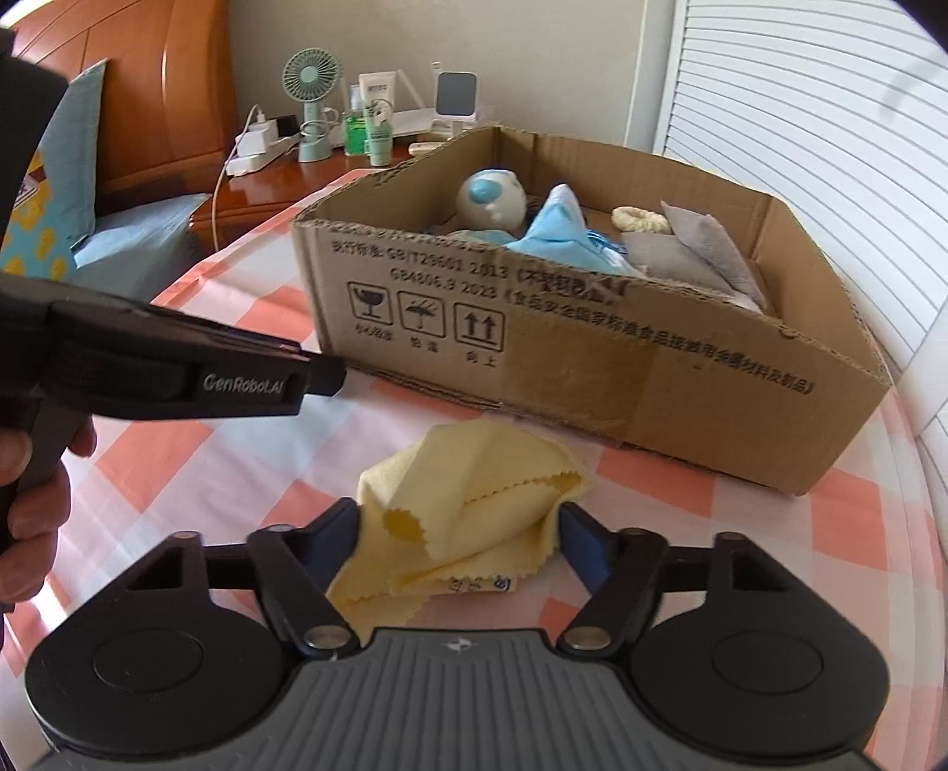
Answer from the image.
Let's figure out how wide the yellow cloth seen at (466, 504) is.
a) 0.010 metres b) 0.017 metres c) 0.047 metres d) 0.028 metres
c
Which has the larger depth value, the blue-and-white round toy seen at (492, 199) or the yellow cloth seen at (466, 504)?
a) the blue-and-white round toy b) the yellow cloth
a
Which is the far one, the cardboard box seen at (666, 368) or the wooden nightstand seen at (248, 199)?
a) the cardboard box b) the wooden nightstand
b
